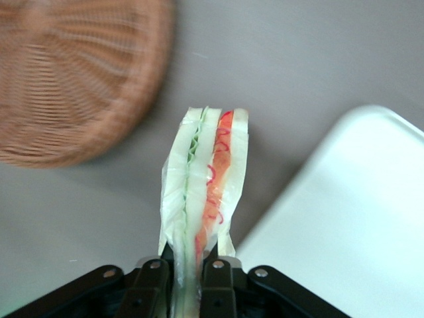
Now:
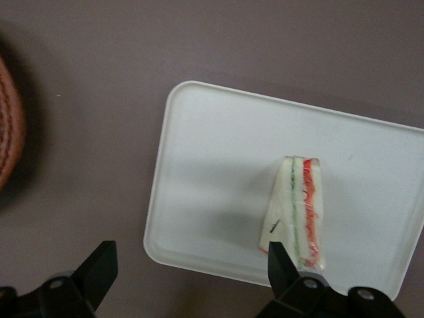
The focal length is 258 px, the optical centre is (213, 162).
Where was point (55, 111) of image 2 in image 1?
[187, 74]
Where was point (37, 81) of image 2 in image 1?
[180, 26]
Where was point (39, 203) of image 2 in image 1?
[121, 172]
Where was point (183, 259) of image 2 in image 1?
hidden
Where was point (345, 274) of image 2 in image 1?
out of view
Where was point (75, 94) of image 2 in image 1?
[222, 62]
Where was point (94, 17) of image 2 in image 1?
out of view
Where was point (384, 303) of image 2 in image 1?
on the gripper
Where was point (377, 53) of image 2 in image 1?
out of view
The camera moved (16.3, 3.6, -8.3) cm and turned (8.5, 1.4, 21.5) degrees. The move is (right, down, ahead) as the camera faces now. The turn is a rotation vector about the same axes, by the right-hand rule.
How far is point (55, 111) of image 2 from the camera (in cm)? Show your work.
Match in image 1: (187, 74)
Lens distortion: small
With the camera's turn undone = (187, 74) rotated by (-8.5, -1.4, -21.5) degrees = (159, 130)
Disparity in x = 159 − 55 = 104 px
Pixels from centre = 159 − 213 = -54 px
Depth = (focal length × move right − pixels from centre × move ahead) ÷ disparity = (258 × 16.3 − (-54) × (-8.3)) ÷ 104 = (4205.4 − 448.2) ÷ 104 = 3757.2 ÷ 104 = 36.1 cm
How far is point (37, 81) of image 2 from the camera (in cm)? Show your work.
Match in image 1: (180, 26)
Lens distortion: small
With the camera's turn undone = (180, 26) rotated by (-8.5, -1.4, -21.5) degrees = (138, 91)
Disparity in x = 138 − 37 = 101 px
Pixels from centre = 138 − 213 = -75 px
Depth = (focal length × move right − pixels from centre × move ahead) ÷ disparity = (258 × 16.3 − (-75) × (-8.3)) ÷ 101 = (4205.4 − 622.5) ÷ 101 = 3582.9 ÷ 101 = 35.5 cm
